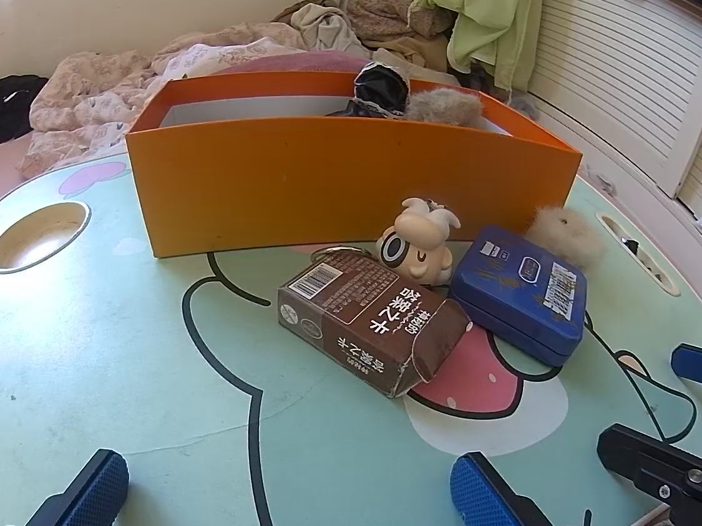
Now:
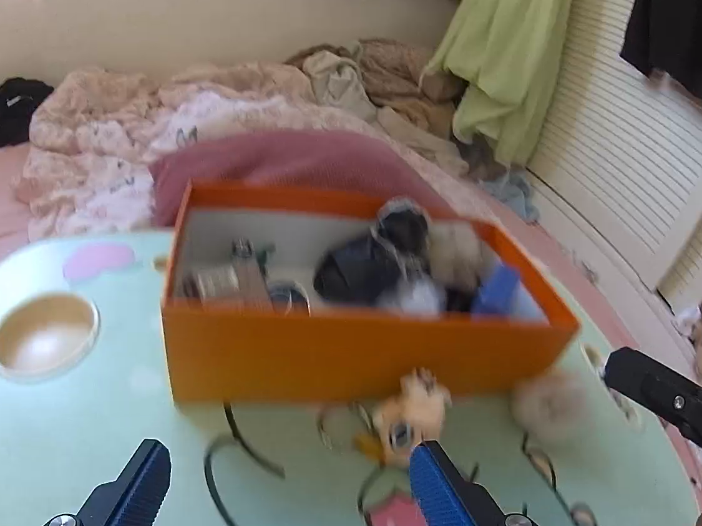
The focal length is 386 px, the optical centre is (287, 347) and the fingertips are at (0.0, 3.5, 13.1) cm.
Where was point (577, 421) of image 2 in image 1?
[601, 247]
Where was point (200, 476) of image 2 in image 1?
[177, 314]
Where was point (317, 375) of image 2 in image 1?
[296, 198]
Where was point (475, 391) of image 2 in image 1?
[485, 226]
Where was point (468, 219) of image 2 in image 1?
[451, 87]
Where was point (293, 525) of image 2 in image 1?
[279, 350]
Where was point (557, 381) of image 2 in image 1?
[572, 212]
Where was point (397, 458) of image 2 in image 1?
[396, 274]
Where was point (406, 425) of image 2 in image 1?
[401, 239]
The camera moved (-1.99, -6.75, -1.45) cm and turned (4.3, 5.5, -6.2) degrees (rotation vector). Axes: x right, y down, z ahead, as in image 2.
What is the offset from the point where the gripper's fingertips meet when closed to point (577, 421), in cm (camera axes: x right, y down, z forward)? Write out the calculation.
In image 1: (601, 247)
Lens distortion: too large to triangulate
Depth by eye ≈ 18.5 cm
Right of the camera ≈ 17.9 cm
Down from the camera ≈ 4.5 cm
Offset = (right, down, depth) - fingertips = (17.9, 4.5, 18.5) - (0.0, 3.5, 13.1) = (17.9, 1.0, 5.4) cm
Between the fingers? no
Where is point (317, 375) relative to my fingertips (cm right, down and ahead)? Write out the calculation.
In image 1: (296, 198)
Lens distortion: small
Without the rotation = (296, 198) rotated by (-4.3, -5.5, 6.2) degrees = (273, 230)
Parallax in y = 230 - 375 = -145 px
Pixels from centre = 230 - 347 = -117 px
Depth = (focal length * move down - pixels from centre * move ahead) / parallax = (386 * (-6.75) - (-117) * (-1.45)) / (-145) = (-2605.5 - 169.65) / (-145) = -2775.15 / (-145) = 19.1 cm
Right of the camera = (x - centre x) * depth / focal length = (317 - 287) * 19.1 / 386 = 1.5 cm
Down from the camera = (y - centre y) * depth / focal length = (375 - 347) * 19.1 / 386 = 1.4 cm
Offset = (right, down, depth) - fingertips = (1.5, 1.4, 19.1) - (0.0, 3.5, 13.1) = (1.5, -2.1, 6.0) cm
Between the fingers? no
